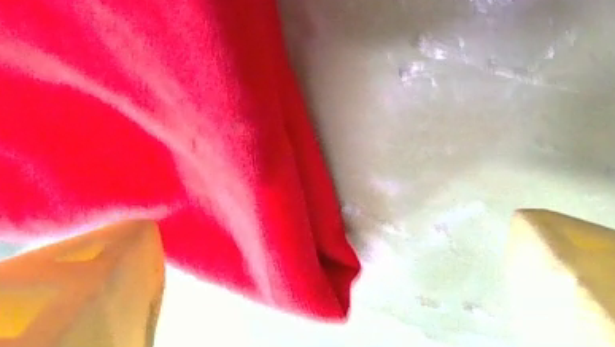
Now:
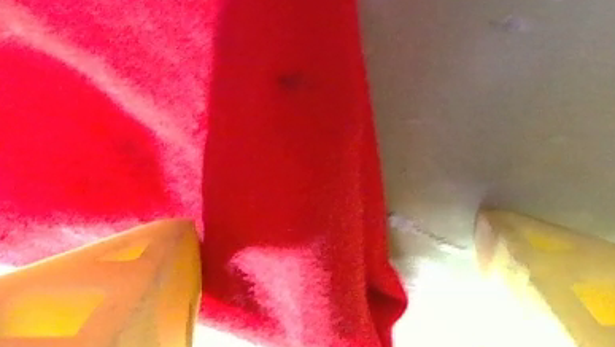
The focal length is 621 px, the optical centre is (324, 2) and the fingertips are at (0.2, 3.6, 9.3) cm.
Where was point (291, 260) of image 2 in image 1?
[260, 238]
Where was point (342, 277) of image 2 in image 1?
[297, 248]
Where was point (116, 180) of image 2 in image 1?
[148, 178]
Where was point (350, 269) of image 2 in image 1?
[303, 242]
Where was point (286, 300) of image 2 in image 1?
[259, 268]
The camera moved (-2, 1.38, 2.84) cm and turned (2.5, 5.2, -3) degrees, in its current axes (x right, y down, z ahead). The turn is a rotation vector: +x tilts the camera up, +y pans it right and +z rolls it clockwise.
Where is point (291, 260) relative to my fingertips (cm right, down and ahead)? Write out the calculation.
Match in image 1: (260, 238)
Lens distortion: small
With the camera's turn undone = (260, 238) rotated by (-2.5, -5.2, 3) degrees = (187, 268)
Shift in x = 187 − 291 = -104 px
Pixels from centre = 187 − 324 = -137 px
Depth = (focal length × move right − pixels from centre × move ahead) / shift = (621 × (-2) − (-137) × 2.84) / (-104) = (-1242 − (-389.08)) / (-104) = -852.92 / (-104) = 8.2 cm
Right of the camera = (x − centre x) × depth / focal length = (291 − 324) × 8.2 / 621 = -0.4 cm
Down from the camera = (y − centre y) × depth / focal length = (260 − 2) × 8.2 / 621 = 3.4 cm
Offset = (right, down, depth) − fingertips = (-0.4, 3.4, 8.2) − (0.2, 3.6, 9.3) = (-0.6, -0.2, -1.1) cm
Between the fingers? yes
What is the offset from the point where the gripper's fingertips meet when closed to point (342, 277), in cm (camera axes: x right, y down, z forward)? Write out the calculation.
Match in image 1: (297, 248)
Lens distortion: small
With the camera's turn undone = (297, 248) rotated by (-2.5, -5.2, 3) degrees = (225, 279)
Shift in x = 225 − 342 = -117 px
Pixels from centre = 225 − 324 = -99 px
Depth = (focal length × move right − pixels from centre × move ahead) / shift = (621 × (-2) − (-99) × 2.84) / (-117) = (-1242 − (-281.16)) / (-117) = -960.84 / (-117) = 8.2 cm
Right of the camera = (x − centre x) × depth / focal length = (342 − 324) × 8.2 / 621 = 0.2 cm
Down from the camera = (y − centre y) × depth / focal length = (277 − 2) × 8.2 / 621 = 3.6 cm
Offset = (right, down, depth) − fingertips = (0.2, 3.6, 8.2) − (0.2, 3.6, 9.3) = (0.0, 0.0, -1.1) cm
Between the fingers? yes
